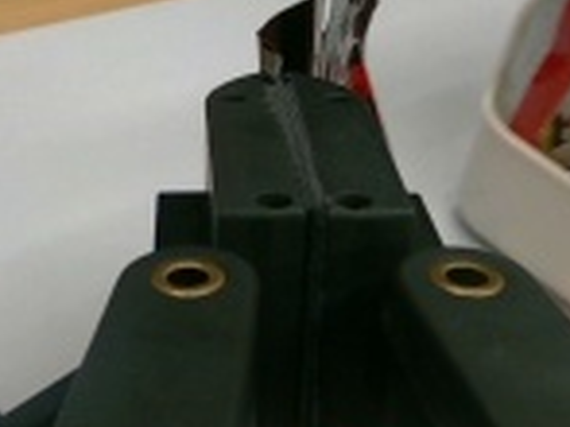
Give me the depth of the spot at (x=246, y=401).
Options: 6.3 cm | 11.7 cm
6.3 cm
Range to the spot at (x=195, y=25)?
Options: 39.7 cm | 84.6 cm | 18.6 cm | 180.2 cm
39.7 cm
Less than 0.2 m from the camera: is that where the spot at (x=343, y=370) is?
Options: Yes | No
Yes
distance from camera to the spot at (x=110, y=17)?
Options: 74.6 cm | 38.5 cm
38.5 cm
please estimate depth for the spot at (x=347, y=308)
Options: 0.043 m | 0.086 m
0.086 m
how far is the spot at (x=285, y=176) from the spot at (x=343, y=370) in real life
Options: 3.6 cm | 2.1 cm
2.1 cm
